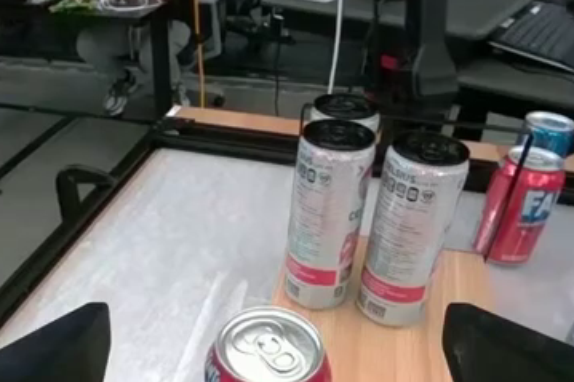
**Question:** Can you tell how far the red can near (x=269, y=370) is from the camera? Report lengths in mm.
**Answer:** That's 247mm.

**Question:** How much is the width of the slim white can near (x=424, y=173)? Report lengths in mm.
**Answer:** About 50mm across.

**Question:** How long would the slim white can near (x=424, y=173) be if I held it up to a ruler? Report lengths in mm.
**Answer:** Roughly 160mm.

